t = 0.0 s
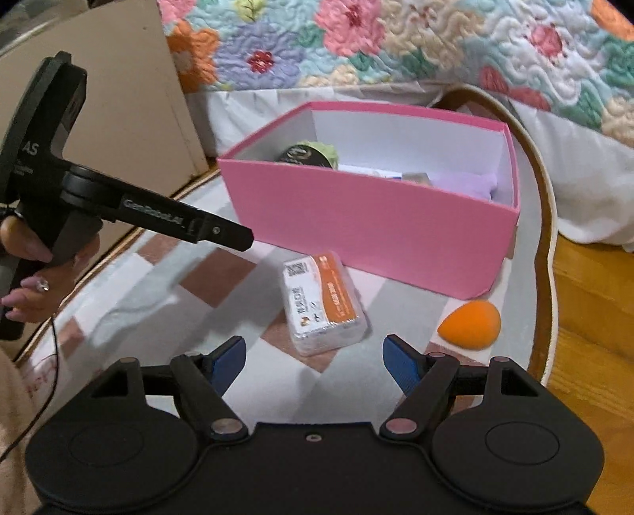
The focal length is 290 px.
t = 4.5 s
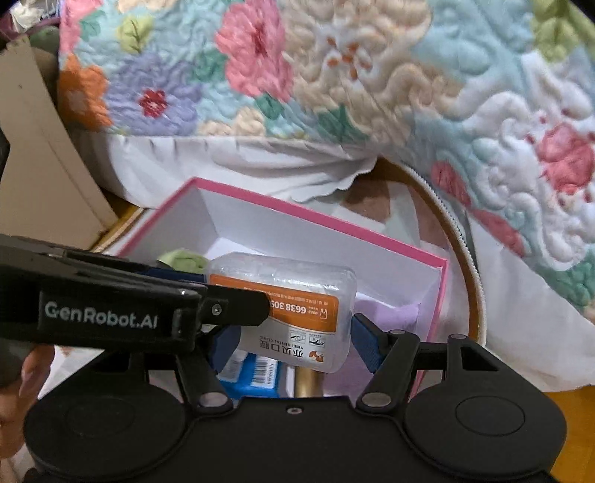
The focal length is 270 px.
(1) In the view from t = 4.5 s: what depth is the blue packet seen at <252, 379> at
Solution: 24.3 cm
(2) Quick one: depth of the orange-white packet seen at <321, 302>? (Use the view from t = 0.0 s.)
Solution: 23.7 cm
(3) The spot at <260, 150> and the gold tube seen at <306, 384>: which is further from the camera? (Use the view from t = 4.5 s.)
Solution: the spot at <260, 150>
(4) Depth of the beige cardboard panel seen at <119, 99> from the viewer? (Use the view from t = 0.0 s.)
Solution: 32.1 cm
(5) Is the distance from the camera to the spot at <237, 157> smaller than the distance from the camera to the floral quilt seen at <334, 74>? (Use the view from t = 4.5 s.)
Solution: nope
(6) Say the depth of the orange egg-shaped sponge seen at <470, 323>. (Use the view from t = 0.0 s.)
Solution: 20.3 cm
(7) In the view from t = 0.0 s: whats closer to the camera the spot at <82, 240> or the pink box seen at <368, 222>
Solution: the spot at <82, 240>
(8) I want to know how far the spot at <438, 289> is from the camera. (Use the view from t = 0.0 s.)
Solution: 25.7 cm
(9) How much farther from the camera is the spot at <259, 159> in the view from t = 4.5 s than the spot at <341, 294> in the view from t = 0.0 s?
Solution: 10.7 cm
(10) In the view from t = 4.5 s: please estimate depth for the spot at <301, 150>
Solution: 31.9 cm
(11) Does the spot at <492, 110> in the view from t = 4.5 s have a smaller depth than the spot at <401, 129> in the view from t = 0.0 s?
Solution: yep
